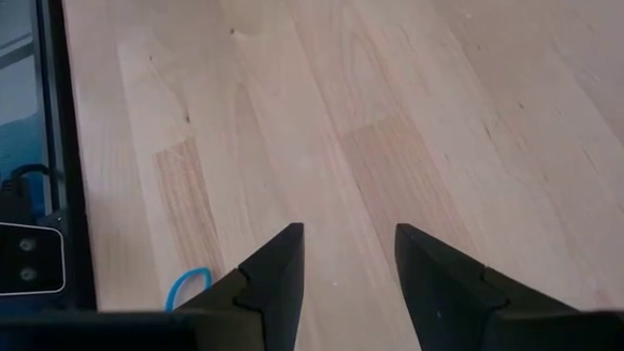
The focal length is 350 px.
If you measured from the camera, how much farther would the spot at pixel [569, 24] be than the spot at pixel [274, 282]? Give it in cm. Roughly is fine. 14 centimeters more distance.
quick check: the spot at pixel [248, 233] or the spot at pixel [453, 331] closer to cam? The spot at pixel [453, 331] is closer.
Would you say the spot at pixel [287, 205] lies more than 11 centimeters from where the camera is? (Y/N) Y
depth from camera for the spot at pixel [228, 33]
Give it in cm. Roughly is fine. Approximately 27 centimeters.
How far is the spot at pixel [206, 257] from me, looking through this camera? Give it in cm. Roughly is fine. 22 centimeters or so.
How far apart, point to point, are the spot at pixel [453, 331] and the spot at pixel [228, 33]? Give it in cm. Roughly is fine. Approximately 26 centimeters.
